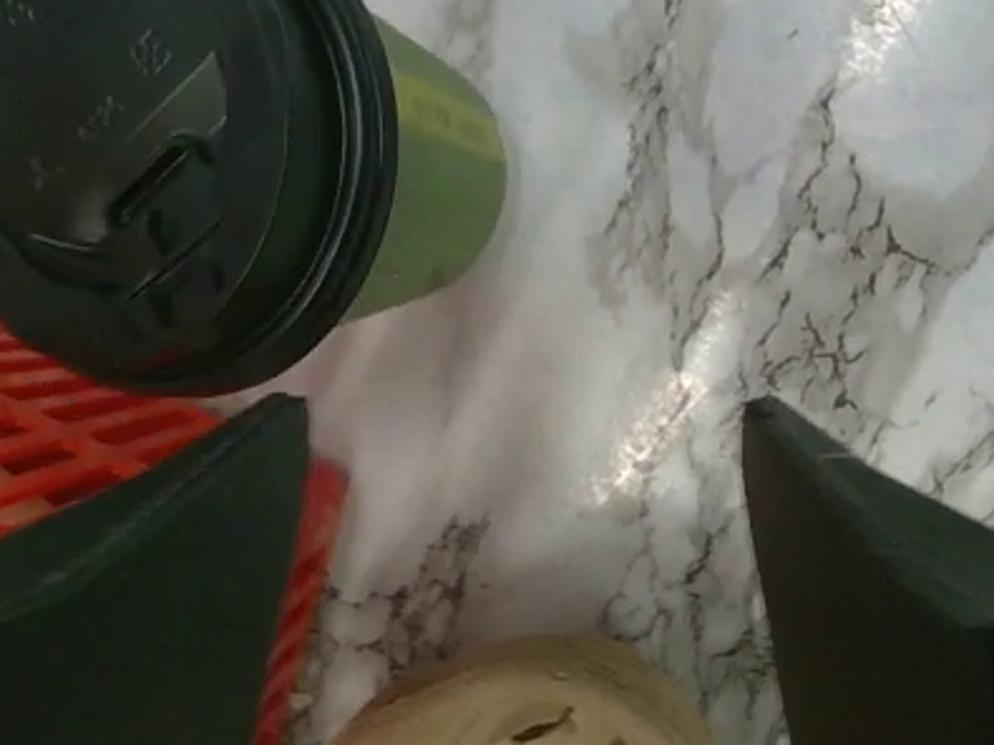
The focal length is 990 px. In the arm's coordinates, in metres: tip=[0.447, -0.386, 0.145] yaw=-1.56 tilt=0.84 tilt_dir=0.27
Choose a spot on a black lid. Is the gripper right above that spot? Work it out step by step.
Black lid: at (114, 56)
Going straight down, the gripper lands at: (669, 328)
Offset right in the picture ≈ -0.055 m
Offset up in the picture ≈ 0.054 m
Picture right, in the arm's axes = (cos(yaw), sin(yaw)) = (cos(-1.56), sin(-1.56)) = (0.011, -1.000)
Picture up, in the arm's axes = (-sin(yaw), cos(yaw)) = (1.000, 0.011)
Move = offset right × picture right + offset up × picture up = -0.055 × (0.011, -1.000) + 0.054 × (1.000, 0.011) = (0.053, 0.056) m
Target = tip + move = (0.447, -0.386) + (0.053, 0.056) = (0.500, -0.330) m
Distance to move = √(0.053² + 0.056²) = 0.077 m
Lined up (within 0.02 m)? 0.077 ≥ 0.02, so no
